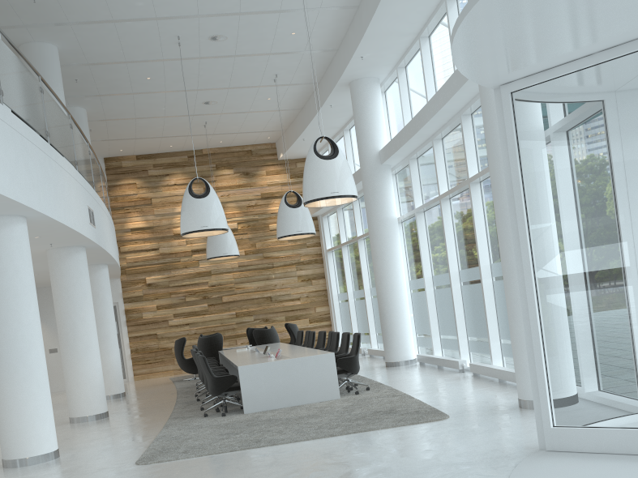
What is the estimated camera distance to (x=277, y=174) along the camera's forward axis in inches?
893

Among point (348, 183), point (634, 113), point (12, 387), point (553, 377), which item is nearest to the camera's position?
point (634, 113)

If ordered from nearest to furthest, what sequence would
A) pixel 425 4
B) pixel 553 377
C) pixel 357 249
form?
pixel 553 377
pixel 425 4
pixel 357 249

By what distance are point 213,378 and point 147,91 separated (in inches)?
319

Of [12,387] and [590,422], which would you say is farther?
[12,387]

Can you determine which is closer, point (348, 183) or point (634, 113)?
point (634, 113)

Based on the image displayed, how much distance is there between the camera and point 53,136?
1077 centimetres

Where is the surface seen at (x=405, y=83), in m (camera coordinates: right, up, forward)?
(1.77, 3.14, 14.95)

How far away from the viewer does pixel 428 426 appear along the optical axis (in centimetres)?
775

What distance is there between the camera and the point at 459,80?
1045 centimetres

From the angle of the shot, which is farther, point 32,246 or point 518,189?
point 32,246

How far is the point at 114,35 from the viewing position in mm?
13288

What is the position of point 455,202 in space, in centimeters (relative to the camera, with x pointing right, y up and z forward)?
(243, 65, 1287)

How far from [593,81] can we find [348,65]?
9.42 meters

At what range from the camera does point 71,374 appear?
1260cm

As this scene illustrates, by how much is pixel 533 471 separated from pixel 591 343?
1.14 m

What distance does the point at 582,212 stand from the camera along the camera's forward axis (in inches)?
225

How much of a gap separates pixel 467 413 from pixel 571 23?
190 inches

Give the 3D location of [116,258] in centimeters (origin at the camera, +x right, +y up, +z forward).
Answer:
(-462, -47, 1663)

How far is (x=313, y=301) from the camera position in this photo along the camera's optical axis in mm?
22413

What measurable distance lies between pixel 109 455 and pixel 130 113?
36.3 feet

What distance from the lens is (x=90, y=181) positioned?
13741 millimetres

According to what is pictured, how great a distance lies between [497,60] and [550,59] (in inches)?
18.3
